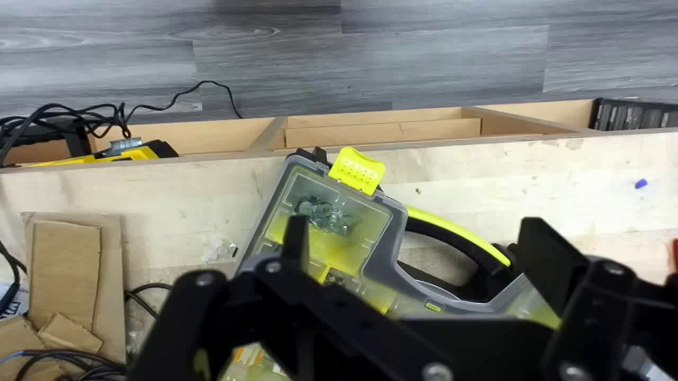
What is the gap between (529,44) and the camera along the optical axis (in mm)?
1370

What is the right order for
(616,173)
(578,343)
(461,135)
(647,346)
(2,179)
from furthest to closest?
(461,135), (616,173), (2,179), (647,346), (578,343)

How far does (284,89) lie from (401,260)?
0.979 m

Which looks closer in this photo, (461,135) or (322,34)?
(461,135)

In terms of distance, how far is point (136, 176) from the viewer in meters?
0.475

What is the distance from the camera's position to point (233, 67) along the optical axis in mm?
1320

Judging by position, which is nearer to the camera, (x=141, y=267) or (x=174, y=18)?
(x=141, y=267)

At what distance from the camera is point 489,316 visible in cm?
43.6

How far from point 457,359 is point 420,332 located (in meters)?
0.011

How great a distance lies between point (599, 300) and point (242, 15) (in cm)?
138.3

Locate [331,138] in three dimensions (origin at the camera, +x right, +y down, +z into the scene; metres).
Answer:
(-0.031, -0.168, 1.227)

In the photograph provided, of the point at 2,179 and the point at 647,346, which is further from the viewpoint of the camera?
the point at 2,179

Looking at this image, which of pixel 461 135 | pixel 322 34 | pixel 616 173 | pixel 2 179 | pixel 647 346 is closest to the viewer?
pixel 647 346

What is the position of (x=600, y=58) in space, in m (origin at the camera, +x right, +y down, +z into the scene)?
(0.940, -0.482, 1.406)

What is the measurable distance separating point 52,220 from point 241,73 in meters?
0.961

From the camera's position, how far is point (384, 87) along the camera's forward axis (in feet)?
4.517

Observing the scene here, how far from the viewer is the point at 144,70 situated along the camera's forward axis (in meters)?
1.302

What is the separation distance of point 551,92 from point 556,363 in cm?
158.4

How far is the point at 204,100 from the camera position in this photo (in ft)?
4.411

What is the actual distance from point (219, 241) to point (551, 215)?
0.443m

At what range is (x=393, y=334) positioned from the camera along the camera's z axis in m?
0.082

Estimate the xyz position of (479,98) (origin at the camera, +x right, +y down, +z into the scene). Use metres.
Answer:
(0.501, -0.337, 1.410)

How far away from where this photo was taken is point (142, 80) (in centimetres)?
131.1
